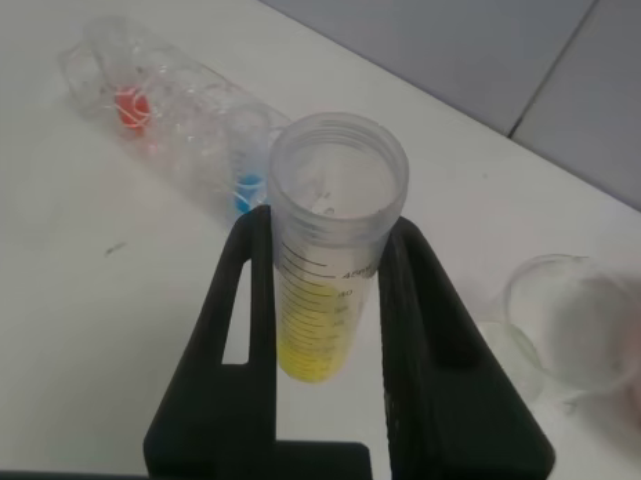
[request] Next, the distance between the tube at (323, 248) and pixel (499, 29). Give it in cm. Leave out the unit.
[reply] 37.5
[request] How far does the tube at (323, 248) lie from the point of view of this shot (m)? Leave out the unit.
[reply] 0.107
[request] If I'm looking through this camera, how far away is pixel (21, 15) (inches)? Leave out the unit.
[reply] 20.0
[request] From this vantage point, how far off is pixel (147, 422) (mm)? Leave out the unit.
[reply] 305
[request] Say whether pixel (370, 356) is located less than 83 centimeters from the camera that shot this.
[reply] Yes.
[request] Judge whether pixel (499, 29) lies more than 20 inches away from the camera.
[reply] No.
